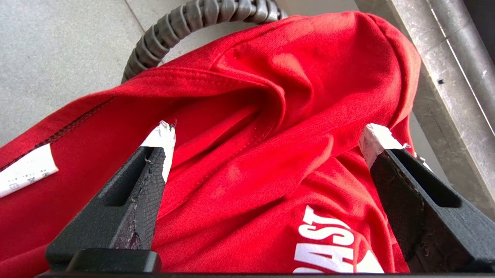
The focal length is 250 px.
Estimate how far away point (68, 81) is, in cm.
43.1
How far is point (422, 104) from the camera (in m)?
0.345
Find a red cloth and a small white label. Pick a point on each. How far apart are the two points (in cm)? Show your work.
Red cloth: at (272, 95), depth ≈ 12.4 cm
Small white label: at (33, 167), depth ≈ 12.0 cm
Gap in the image plane ≈ 12.1 cm
Depth gap = 12.4 - 12.0 = 0.4 cm
Total distance = √(gap in the image plane² + depth gap²) = √(12.1² + 0.4²) = 12.1 cm
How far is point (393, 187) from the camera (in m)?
0.090
